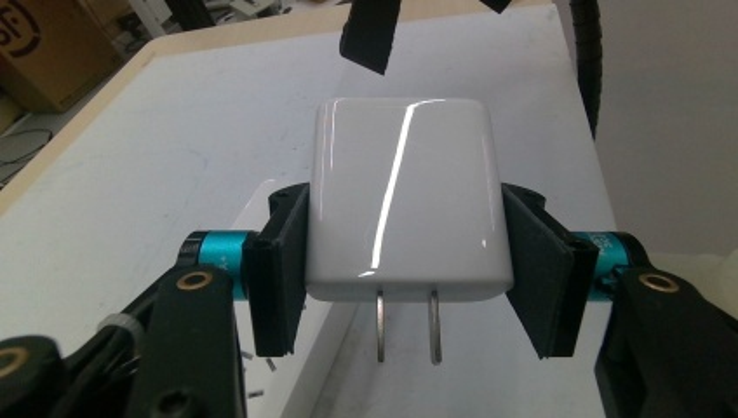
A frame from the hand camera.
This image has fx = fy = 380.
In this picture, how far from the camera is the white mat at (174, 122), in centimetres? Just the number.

39.1

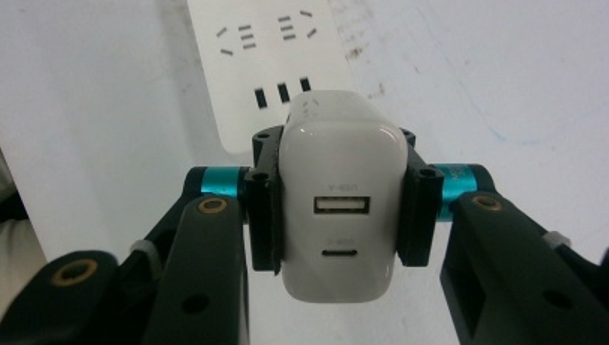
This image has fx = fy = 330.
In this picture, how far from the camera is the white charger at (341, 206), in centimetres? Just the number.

8.5

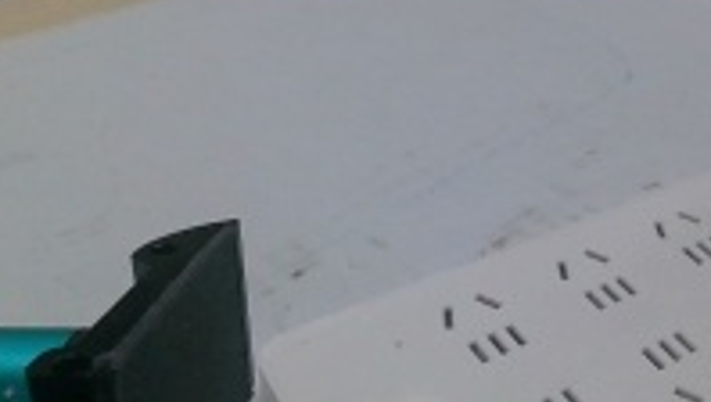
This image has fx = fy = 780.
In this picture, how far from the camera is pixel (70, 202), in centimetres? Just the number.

29.8

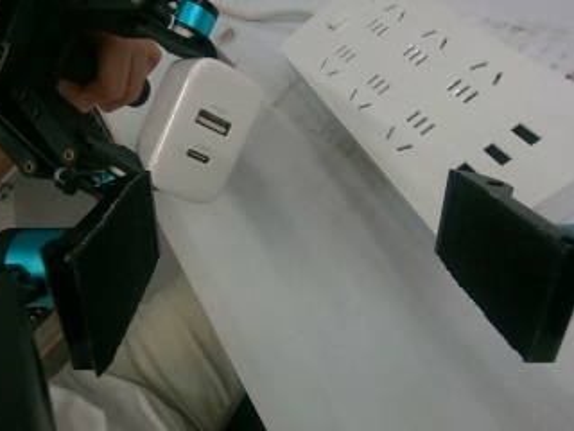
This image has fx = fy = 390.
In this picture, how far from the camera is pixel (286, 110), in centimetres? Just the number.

31.1

